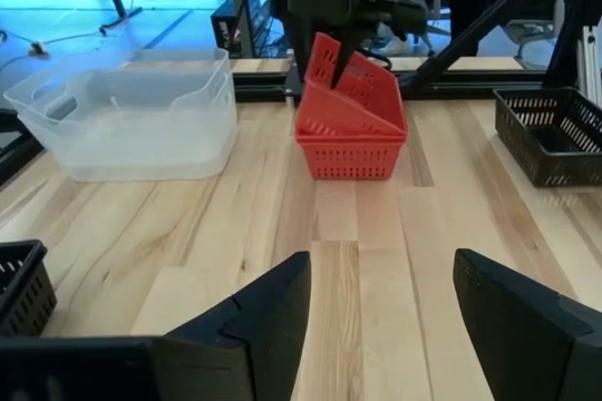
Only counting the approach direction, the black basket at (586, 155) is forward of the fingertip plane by 254 mm.
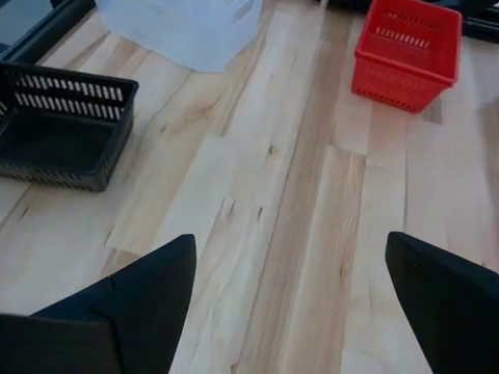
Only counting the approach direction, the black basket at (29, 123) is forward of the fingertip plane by 249 mm.
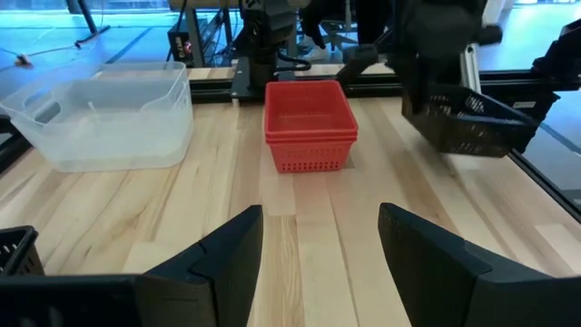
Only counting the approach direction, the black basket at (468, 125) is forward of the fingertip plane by 243 mm.
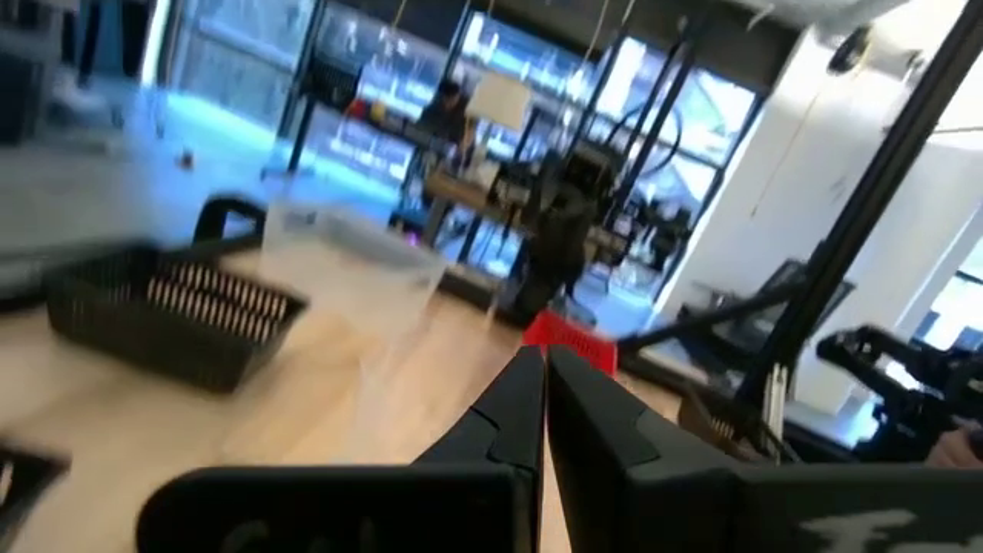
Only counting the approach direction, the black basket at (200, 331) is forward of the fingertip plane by 210 mm.
